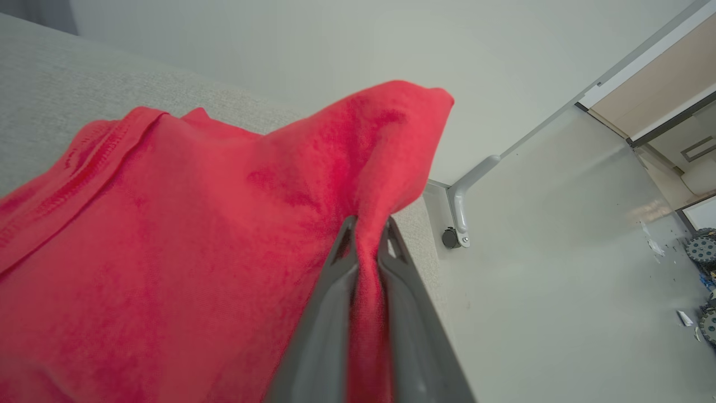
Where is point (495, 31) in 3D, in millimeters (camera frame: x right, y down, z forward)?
(246, -301, 483)

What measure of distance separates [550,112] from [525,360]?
724mm

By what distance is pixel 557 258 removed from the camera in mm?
1200

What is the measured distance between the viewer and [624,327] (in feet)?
3.786

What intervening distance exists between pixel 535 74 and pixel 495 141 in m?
0.190

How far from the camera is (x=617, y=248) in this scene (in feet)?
4.995

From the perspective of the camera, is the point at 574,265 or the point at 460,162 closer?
the point at 460,162

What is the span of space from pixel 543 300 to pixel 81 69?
4.277 feet

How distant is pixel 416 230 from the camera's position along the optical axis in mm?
295

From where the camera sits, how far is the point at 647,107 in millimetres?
2803

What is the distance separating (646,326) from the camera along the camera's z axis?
1.178 m

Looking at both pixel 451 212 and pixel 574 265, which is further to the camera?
pixel 574 265

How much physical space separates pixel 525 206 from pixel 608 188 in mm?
1084

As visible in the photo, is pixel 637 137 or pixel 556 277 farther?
pixel 637 137

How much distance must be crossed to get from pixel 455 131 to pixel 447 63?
18.9cm

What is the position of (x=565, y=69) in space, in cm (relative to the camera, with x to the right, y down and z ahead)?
(42.3, -26.6, 54.7)

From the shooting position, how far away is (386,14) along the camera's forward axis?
0.456 m

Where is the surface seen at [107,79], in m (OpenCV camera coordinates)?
(-0.187, -0.091, 0.199)

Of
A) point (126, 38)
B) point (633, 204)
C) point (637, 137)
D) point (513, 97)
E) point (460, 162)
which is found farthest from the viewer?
point (637, 137)

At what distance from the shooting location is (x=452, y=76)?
0.556 meters

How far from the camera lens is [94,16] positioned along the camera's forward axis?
436mm

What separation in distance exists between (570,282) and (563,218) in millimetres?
415

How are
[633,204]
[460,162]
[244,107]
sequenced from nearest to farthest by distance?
[244,107] → [460,162] → [633,204]
